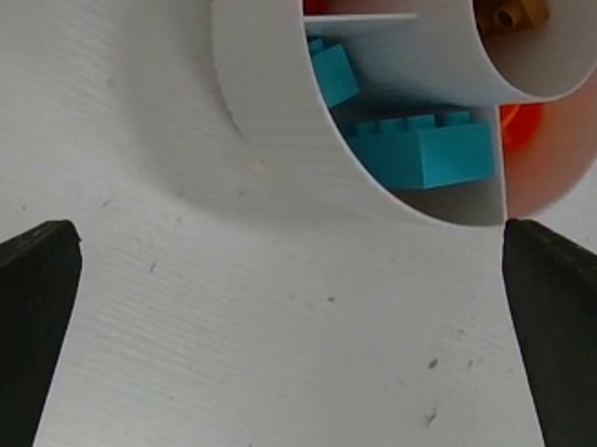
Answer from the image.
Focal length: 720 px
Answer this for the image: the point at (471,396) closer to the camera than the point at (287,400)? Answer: no
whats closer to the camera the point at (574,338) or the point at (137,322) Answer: the point at (574,338)
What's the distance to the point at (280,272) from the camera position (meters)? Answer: about 0.313m
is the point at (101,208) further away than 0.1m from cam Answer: yes
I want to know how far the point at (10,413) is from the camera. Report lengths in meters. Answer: about 0.123m
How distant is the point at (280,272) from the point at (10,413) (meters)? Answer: about 0.195m
